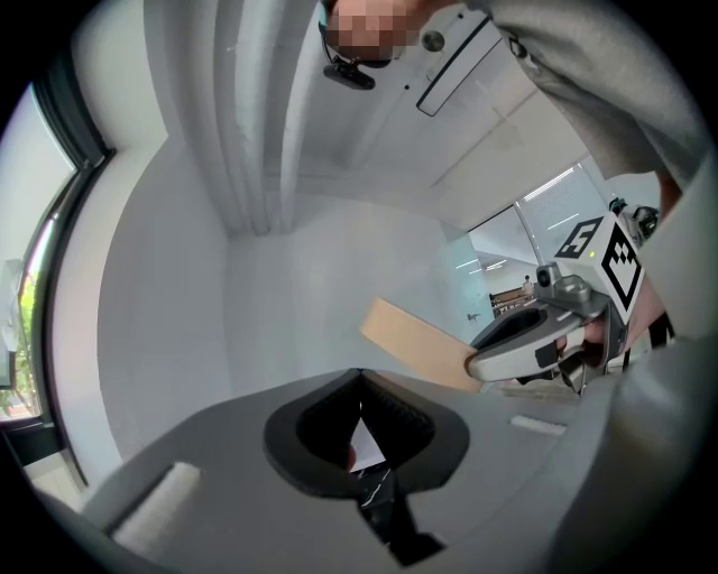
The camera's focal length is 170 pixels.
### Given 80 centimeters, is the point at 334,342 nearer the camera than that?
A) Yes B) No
B) No

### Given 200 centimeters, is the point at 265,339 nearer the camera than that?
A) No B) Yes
B) Yes

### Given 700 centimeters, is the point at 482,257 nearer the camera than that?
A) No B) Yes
B) Yes

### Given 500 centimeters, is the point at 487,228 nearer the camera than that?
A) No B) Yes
B) Yes

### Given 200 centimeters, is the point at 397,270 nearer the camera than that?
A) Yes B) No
A) Yes

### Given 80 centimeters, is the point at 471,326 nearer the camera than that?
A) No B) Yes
A) No

